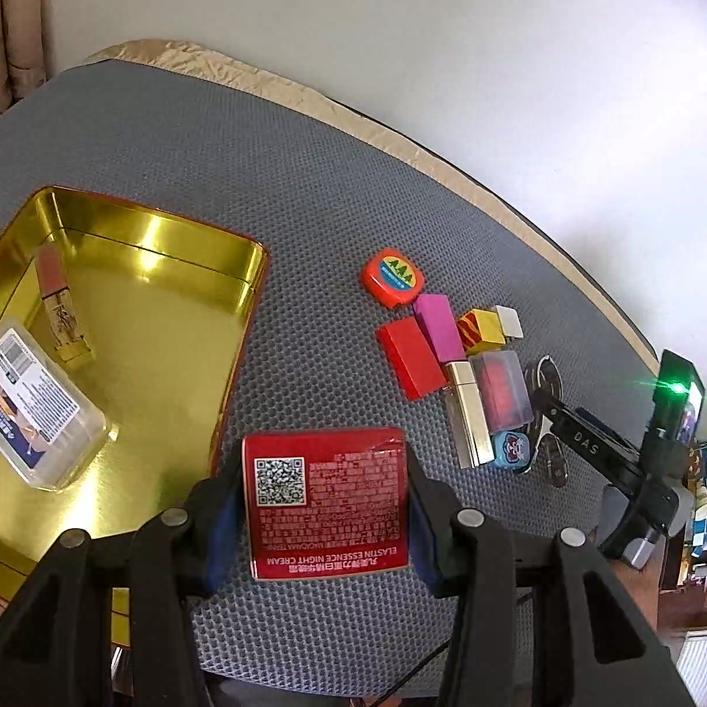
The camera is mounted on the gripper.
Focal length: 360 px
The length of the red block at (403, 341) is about 6.1 cm.
